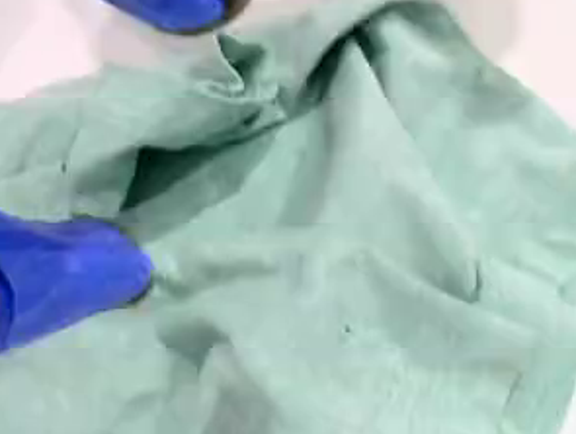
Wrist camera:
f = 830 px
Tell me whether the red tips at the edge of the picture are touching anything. The tips are blue, not red.
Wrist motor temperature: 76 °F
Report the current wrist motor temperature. 76 °F
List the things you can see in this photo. A pale green piece of fabric on a whitish surface, and two blue gripper fingertips.
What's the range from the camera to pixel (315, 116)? 23.2 centimetres
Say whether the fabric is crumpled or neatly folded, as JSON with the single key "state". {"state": "crumpled"}
